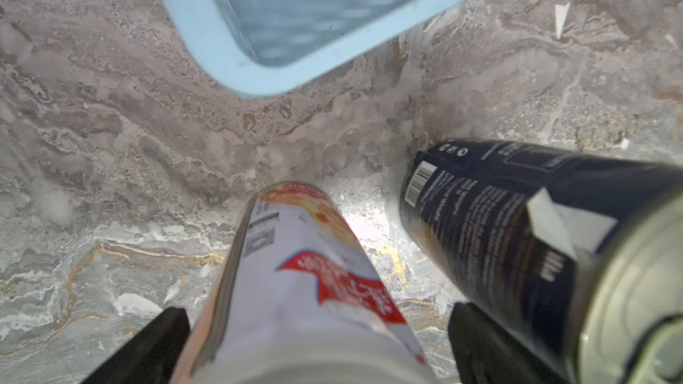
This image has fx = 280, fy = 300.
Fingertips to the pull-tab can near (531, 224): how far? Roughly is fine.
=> 7 cm
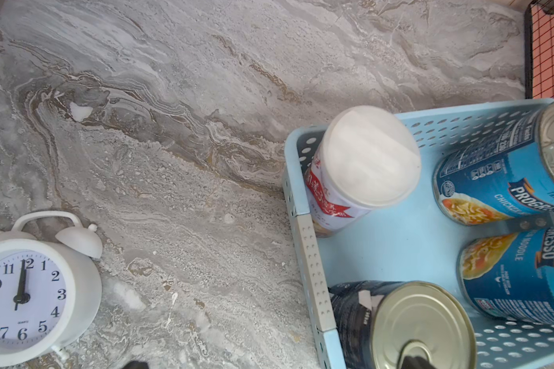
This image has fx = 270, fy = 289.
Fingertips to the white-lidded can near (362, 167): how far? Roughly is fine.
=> 12 cm
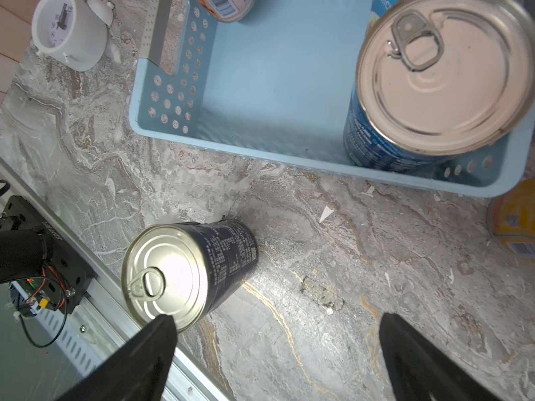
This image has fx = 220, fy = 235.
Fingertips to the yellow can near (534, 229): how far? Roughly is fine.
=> 19 cm
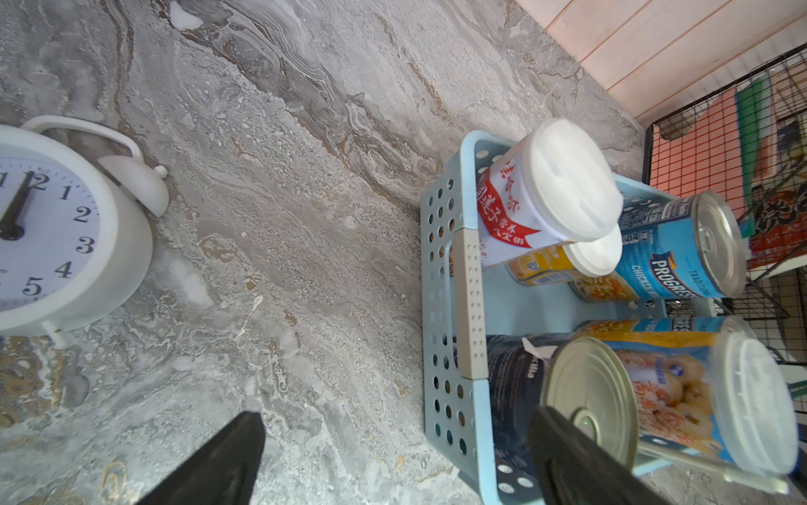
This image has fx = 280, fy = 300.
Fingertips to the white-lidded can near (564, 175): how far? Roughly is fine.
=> 13 cm
